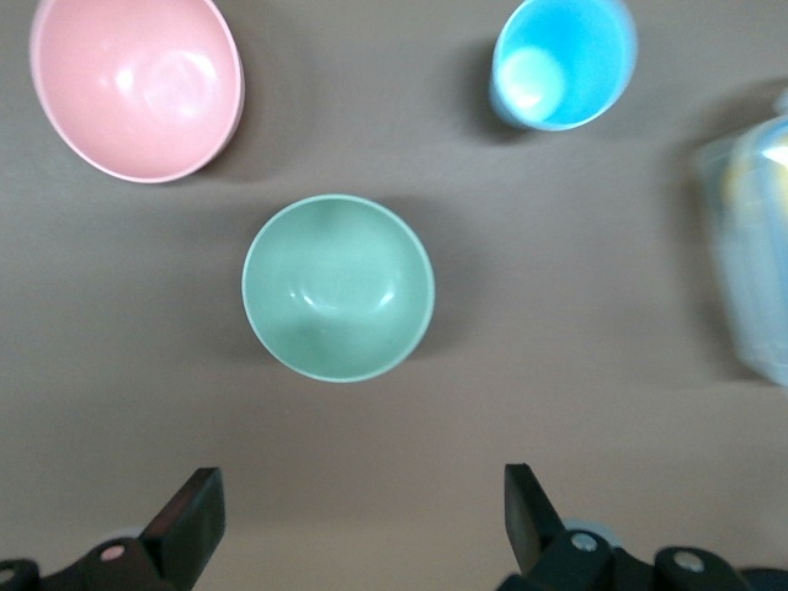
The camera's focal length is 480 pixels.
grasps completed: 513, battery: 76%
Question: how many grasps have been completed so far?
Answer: 513 grasps have been completed.

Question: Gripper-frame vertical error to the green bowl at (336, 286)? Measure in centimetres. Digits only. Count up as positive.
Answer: +4.3

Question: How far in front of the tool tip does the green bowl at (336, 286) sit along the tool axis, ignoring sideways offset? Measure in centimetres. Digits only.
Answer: 22.9

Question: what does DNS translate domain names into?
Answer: IP addresses

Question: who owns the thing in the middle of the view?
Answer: I can't tell who owns it from a photo.

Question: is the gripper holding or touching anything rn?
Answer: No, the jaws are open and there's nothing between them.

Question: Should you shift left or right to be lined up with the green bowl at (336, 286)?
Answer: left

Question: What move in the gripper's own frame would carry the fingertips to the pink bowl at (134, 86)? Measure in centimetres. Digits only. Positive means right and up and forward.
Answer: [-18.4, +19.5, +21.7]

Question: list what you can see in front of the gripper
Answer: A pink bowl, a green bowl, a blue cup and a blurry clear bluish object at the right edge, all on a plain greyish surface.

